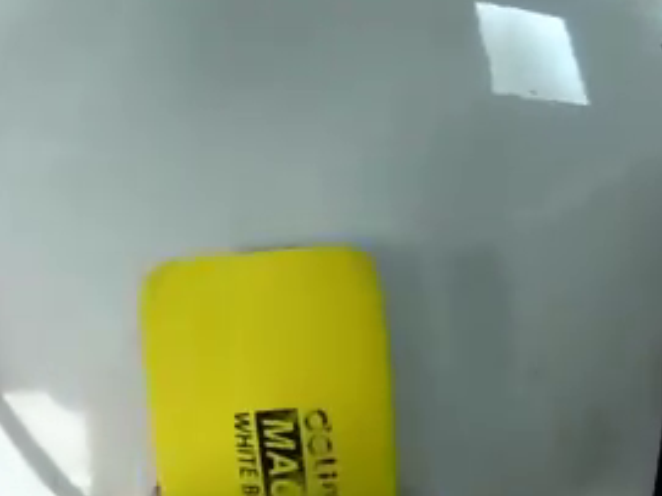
distance from camera to pixel (245, 74) (metres)?

0.142 meters

How far does pixel (543, 404) lie from the point of view of this shot (metres)?

0.132 meters

how far is pixel (399, 221) from pixel (10, 338) in real life
(Unit: metres)

0.110 meters

Depth estimate for pixel (10, 338), please. (Unit: metres)

0.117 meters

How far off is pixel (57, 223) from whoever took this picture (metres)?

0.125 meters

